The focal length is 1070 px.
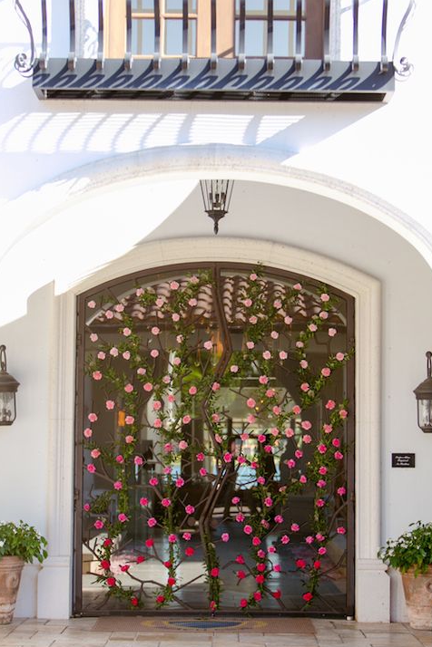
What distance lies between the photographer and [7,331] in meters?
8.90

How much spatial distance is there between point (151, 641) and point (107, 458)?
5.60ft

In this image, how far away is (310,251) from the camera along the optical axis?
352 inches

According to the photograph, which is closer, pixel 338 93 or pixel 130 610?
pixel 338 93

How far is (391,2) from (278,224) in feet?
8.21

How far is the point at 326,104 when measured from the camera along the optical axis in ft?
22.0

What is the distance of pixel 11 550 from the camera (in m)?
8.32

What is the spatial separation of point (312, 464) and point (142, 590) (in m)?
1.78

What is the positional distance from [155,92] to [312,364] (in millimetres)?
3282

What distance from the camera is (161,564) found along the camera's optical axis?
9030 mm

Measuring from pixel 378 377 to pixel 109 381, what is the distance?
2.27m

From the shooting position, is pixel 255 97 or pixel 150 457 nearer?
pixel 255 97

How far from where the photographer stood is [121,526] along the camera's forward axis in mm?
9042

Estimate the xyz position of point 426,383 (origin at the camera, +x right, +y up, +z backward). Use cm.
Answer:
(168, -48, -861)

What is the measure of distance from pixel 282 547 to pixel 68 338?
2.52 metres

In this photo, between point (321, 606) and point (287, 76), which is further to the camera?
point (321, 606)

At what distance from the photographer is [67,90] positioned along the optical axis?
21.7 feet

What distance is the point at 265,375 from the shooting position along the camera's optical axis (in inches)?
359

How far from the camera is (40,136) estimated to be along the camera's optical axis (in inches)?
264

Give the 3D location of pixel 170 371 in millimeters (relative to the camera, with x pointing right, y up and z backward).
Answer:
(-390, -406, -9130)

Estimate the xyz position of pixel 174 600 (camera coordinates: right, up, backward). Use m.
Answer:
(-0.35, -2.32, -8.97)
